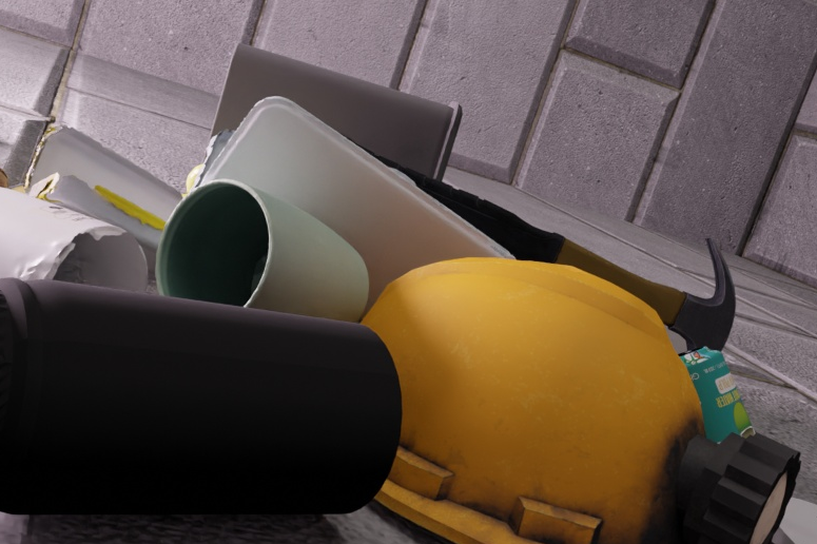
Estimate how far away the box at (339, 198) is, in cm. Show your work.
Opposite edges: (277, 95), (502, 257)
Actual span across the line of sight ≈ 18.9 cm
Span in pixels = √((502 - 277)² + (257 - 95)²) = 277 px
Focal length ≈ 970 px
Depth = focal length × actual span / span in pixels = 970 × 18.9 / 277 = 66.2 cm
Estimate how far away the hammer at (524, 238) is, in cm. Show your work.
Opposite edges: (360, 145), (727, 336)
Actual span across the line of sight ≈ 30.9 cm
Span in pixels = √((727 - 360)² + (336 - 145)²) = 414 px
Depth = focal length × actual span / span in pixels = 970 × 30.9 / 414 = 72.4 cm
